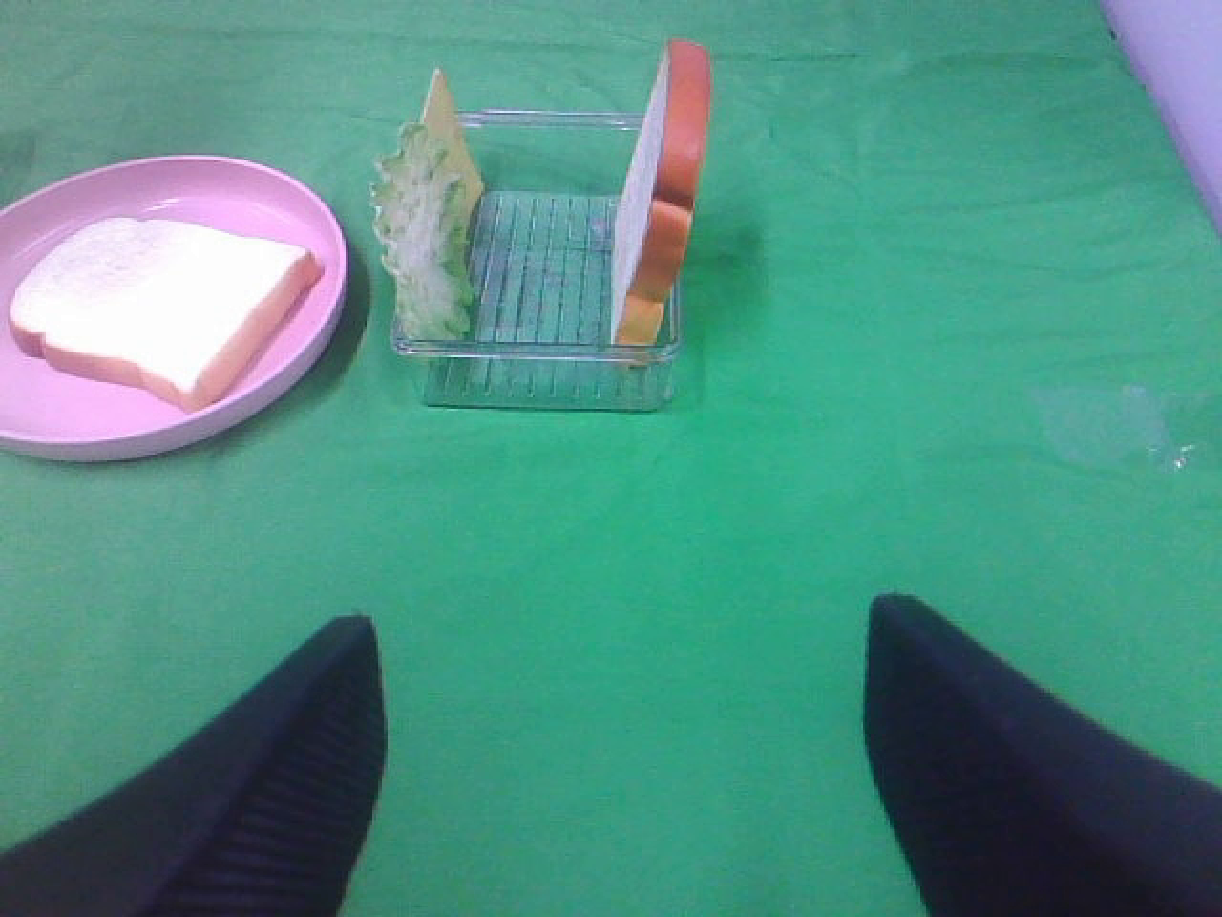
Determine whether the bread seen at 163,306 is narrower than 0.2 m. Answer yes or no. yes
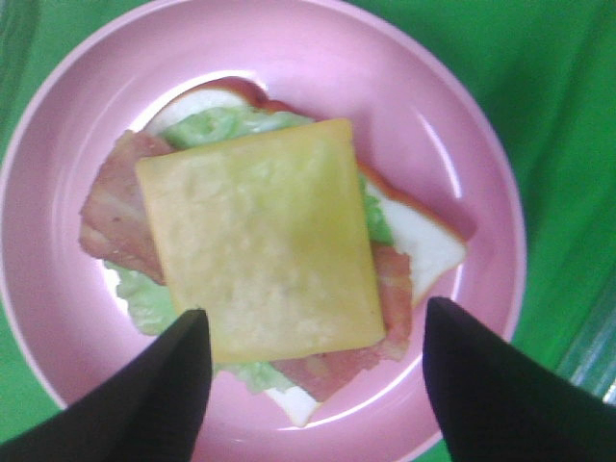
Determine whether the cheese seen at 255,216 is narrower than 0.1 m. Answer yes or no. yes
